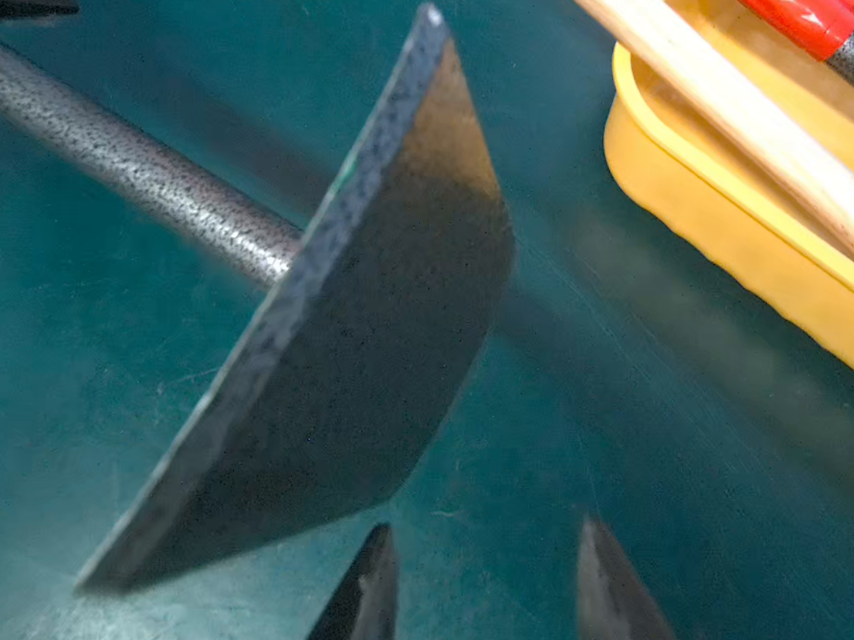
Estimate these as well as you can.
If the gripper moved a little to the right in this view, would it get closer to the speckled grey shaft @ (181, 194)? No
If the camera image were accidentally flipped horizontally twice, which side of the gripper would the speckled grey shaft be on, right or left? Left
